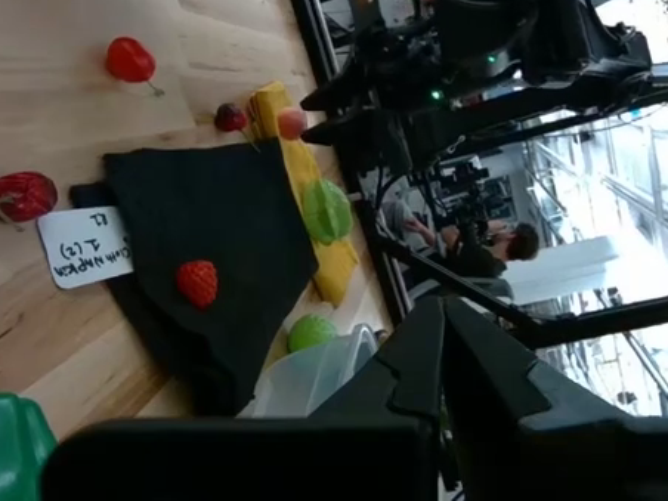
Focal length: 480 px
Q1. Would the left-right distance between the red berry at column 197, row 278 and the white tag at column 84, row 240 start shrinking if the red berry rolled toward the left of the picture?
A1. Yes.

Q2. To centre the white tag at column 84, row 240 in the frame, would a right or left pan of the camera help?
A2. Left.

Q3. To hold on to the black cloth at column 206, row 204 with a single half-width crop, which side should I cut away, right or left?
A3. Right.

